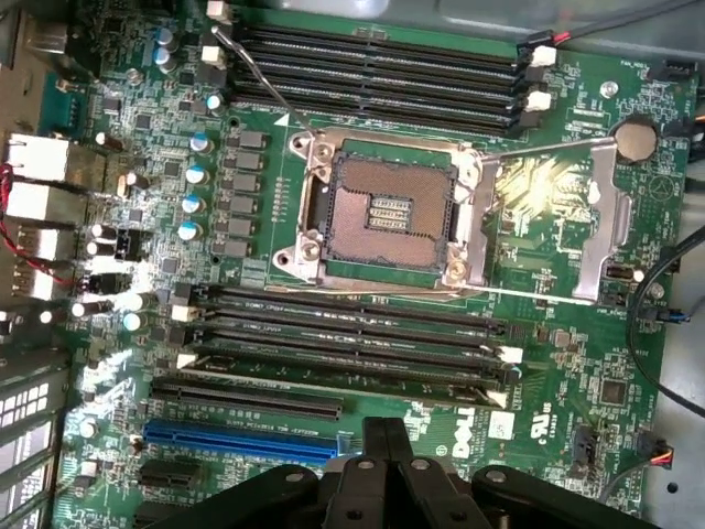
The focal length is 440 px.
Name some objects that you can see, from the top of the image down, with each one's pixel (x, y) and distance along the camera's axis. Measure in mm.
- black RAM slot: [396, 50], 206 mm
- black RAM slot: [260, 52], 204 mm
- black RAM slot: [269, 64], 206 mm
- black PCI slot: [362, 76], 208 mm
- black RAM slot: [419, 95], 207 mm
- black RAM slot: [305, 104], 206 mm
- green computer motherboard: [214, 198], 208 mm
- black RAM slot: [213, 292], 204 mm
- black RAM slot: [354, 330], 206 mm
- black RAM slot: [285, 344], 205 mm
- black RAM slot: [323, 362], 208 mm
- black RAM slot: [175, 389], 200 mm
- blue PCI slot: [297, 449], 200 mm
- black RAM slot: [155, 473], 200 mm
- black cable: [606, 492], 211 mm

